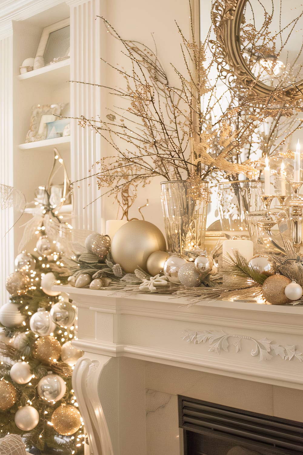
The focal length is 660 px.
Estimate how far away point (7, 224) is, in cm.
362.1
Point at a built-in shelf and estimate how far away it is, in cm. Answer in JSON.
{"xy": [50, 73], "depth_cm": 344.7}
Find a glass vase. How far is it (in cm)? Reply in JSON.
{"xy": [184, 215], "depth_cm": 241.6}
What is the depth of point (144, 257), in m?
2.375
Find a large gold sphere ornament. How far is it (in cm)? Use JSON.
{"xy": [136, 244], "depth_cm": 237.1}
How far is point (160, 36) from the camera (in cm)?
278.8
